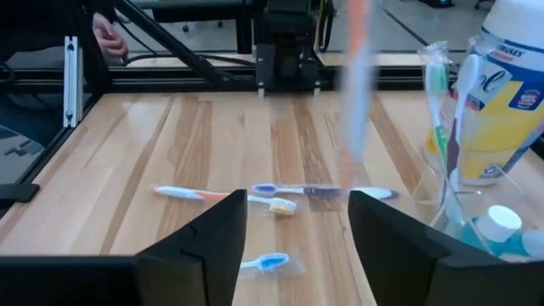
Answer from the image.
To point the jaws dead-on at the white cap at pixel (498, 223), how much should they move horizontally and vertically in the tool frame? Right 16.6 cm, then down 6.9 cm
